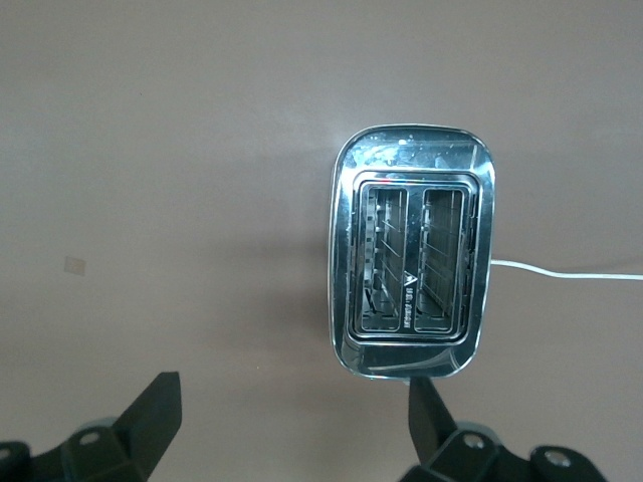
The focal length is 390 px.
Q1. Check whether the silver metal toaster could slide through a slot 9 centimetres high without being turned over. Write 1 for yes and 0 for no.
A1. 0

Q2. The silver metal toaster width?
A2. 15.3 centimetres

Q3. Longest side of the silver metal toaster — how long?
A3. 24.7 centimetres

